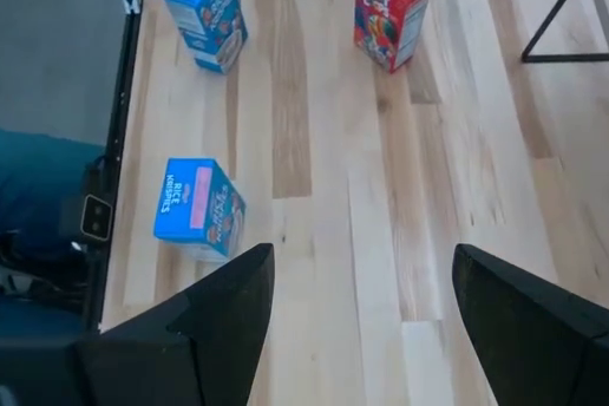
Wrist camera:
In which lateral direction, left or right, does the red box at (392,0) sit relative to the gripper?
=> right
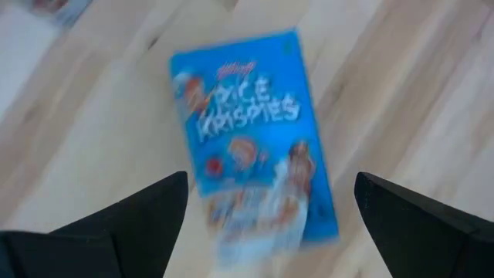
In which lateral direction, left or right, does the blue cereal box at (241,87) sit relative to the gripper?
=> left
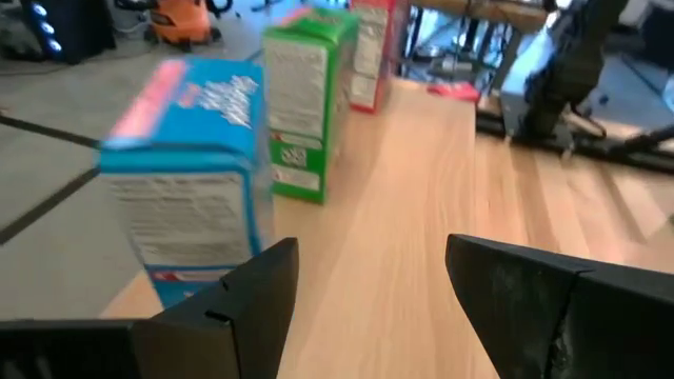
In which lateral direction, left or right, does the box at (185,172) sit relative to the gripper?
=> left
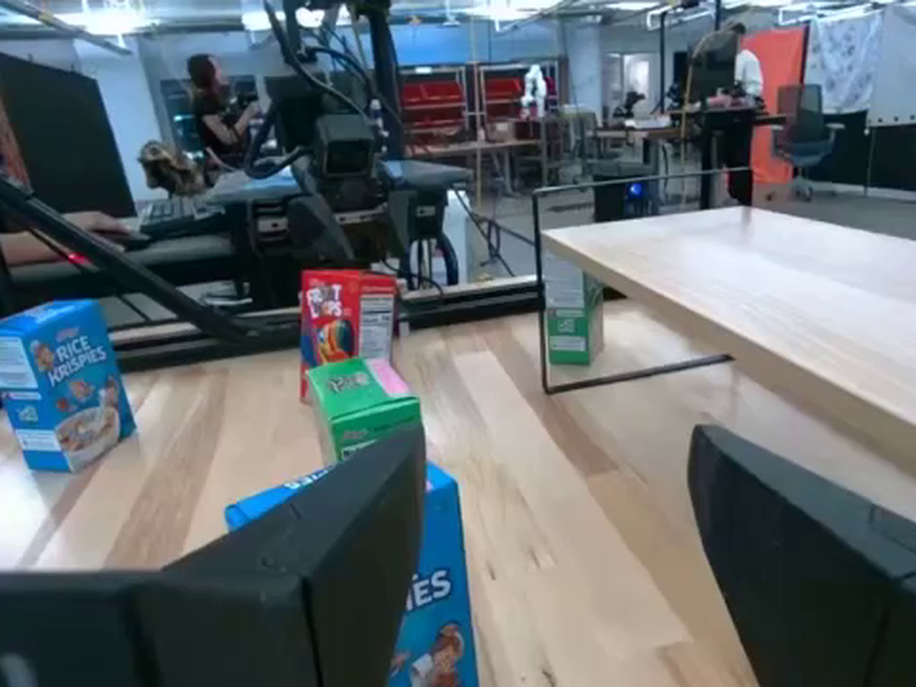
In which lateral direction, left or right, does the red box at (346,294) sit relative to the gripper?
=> left
